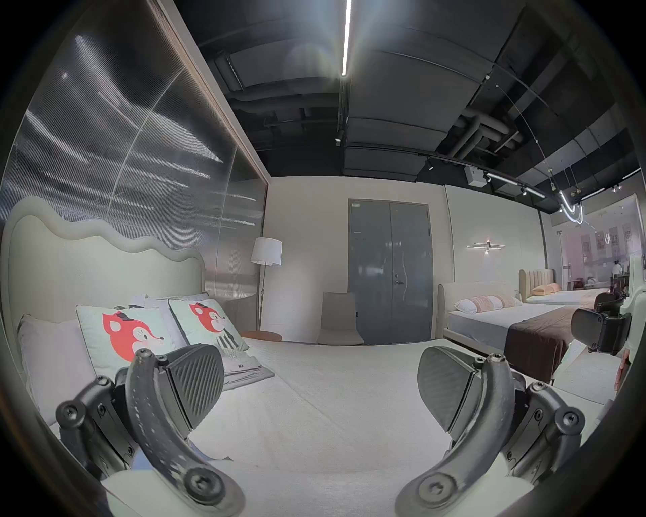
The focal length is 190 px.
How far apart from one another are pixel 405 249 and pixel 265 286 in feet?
7.493

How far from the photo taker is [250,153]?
87.79 inches

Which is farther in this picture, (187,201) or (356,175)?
(356,175)

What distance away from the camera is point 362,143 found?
2.252 m

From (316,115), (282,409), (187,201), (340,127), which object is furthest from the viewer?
(316,115)

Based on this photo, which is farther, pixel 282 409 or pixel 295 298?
pixel 295 298

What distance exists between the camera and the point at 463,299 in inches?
96.00

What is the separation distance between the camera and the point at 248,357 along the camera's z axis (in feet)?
2.847

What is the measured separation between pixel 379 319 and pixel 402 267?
0.887 meters

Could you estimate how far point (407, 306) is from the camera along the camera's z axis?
9.107 feet

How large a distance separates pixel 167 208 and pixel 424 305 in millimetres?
3406

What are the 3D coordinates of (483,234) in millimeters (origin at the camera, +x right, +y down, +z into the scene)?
(3070, -459, 2819)

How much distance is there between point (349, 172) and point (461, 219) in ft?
7.349

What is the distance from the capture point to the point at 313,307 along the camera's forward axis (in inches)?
110.47

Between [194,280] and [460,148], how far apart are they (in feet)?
14.783

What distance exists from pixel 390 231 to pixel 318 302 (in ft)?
5.217

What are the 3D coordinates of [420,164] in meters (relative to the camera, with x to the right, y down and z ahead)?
(1.508, -1.472, 2.512)

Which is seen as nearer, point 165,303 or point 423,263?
point 165,303

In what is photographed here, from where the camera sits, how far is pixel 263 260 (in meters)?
2.129

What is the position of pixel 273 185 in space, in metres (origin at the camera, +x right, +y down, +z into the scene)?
(-0.868, -1.262, 3.115)

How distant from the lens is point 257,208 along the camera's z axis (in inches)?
108.76

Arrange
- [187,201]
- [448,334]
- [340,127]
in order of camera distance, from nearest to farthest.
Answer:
[187,201]
[340,127]
[448,334]

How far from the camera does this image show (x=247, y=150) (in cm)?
213.2
